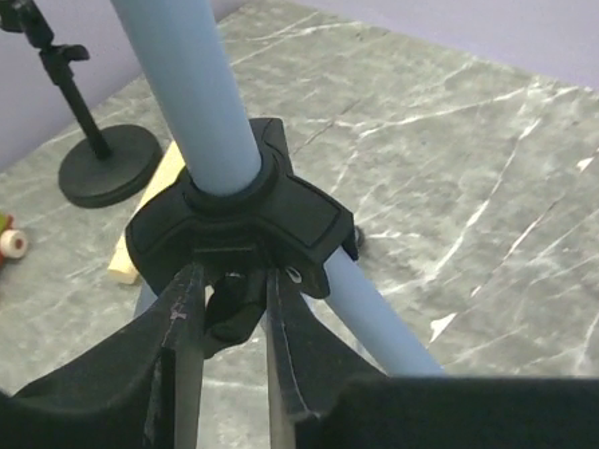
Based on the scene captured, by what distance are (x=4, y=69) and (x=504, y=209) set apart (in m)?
0.557

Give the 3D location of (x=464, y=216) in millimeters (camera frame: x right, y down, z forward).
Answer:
(133, -7, 484)

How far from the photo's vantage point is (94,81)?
73.0 cm

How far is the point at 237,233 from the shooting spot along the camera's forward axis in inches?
5.87

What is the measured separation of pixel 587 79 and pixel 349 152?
0.229 m

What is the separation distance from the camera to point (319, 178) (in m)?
0.545

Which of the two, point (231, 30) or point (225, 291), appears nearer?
point (225, 291)

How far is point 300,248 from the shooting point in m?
0.144

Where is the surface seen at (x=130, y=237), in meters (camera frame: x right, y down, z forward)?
(-0.048, 0.004, 0.160)

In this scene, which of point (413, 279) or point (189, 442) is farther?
point (413, 279)

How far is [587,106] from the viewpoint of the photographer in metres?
0.540

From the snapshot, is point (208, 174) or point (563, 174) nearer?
point (208, 174)

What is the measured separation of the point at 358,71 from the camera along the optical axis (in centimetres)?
64.5

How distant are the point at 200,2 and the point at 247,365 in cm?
34.9

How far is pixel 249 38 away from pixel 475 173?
1.208 ft

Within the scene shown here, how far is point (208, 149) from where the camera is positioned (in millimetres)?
139

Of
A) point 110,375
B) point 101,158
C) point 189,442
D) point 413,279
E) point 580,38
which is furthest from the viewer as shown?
point 101,158

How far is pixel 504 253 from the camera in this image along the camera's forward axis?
0.454 m

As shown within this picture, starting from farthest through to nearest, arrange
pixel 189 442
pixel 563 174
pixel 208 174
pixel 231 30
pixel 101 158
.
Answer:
pixel 231 30
pixel 101 158
pixel 563 174
pixel 208 174
pixel 189 442

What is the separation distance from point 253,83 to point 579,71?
0.334 meters

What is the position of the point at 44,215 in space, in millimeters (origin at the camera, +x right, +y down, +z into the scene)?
(-267, -10, 588)

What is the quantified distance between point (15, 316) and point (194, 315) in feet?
1.511

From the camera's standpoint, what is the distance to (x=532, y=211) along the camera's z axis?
0.475 meters
